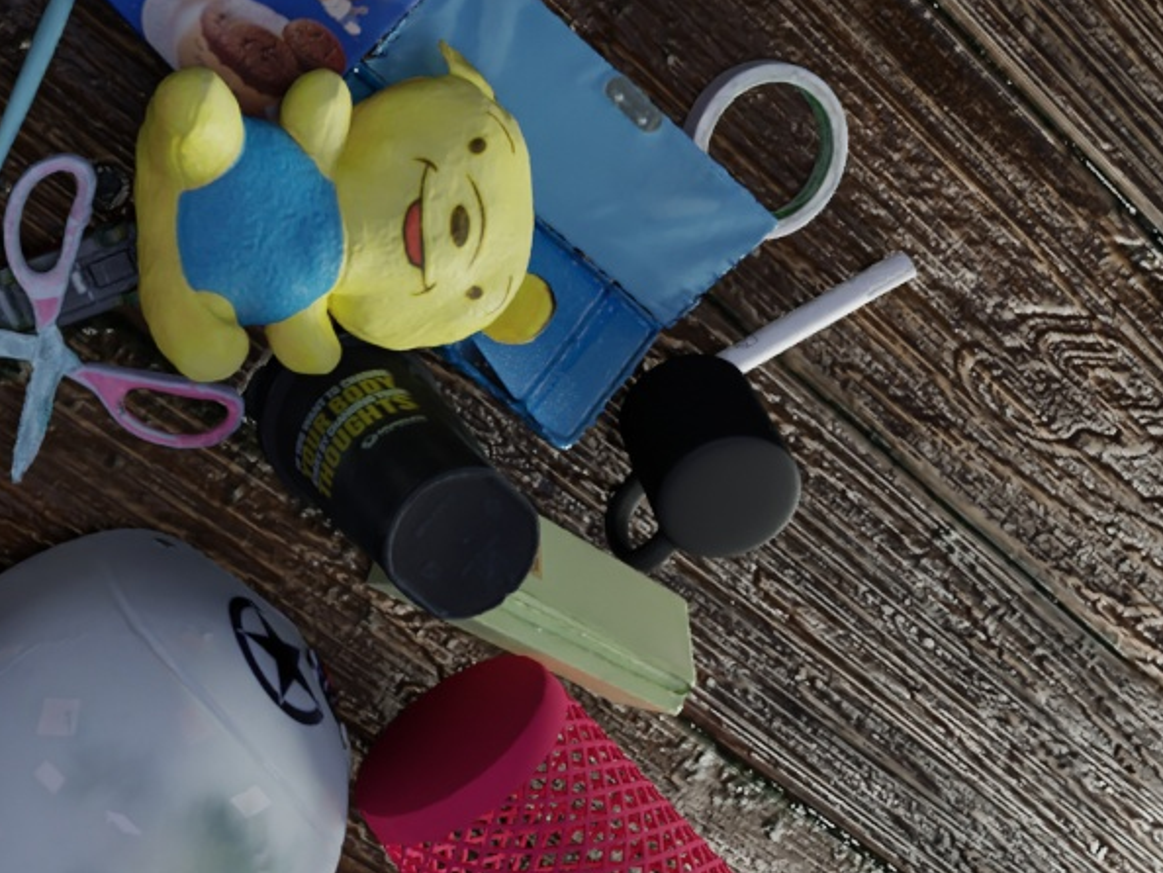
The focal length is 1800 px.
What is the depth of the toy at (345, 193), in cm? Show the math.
Edges: (135, 214), (534, 214)
Real size across the view: about 18.3 cm
Size in the image = 534 - 135 = 399 px
Distance = focal length * real size / size in the image = 1800 * 18.3 / 399 = 82.6 cm
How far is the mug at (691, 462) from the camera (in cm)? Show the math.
Edges: (699, 353), (699, 558)
Real size across the view: about 11.2 cm
Size in the image = 558 - 353 = 205 px
Distance = focal length * real size / size in the image = 1800 * 11.2 / 205 = 98.3 cm
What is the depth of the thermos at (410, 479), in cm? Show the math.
Edges: (270, 361), (472, 618)
Real size across the view: about 15.6 cm
Size in the image = sqrt((472 - 270)^2 + (618 - 361)^2) = 327 px
Distance = focal length * real size / size in the image = 1800 * 15.6 / 327 = 85.9 cm
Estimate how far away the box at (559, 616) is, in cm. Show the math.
Edges: (485, 611), (678, 713)
Real size across the view: about 12.1 cm
Size in the image = sqrt((678 - 485)^2 + (713 - 611)^2) = 218 px
Distance = focal length * real size / size in the image = 1800 * 12.1 / 218 = 99.9 cm
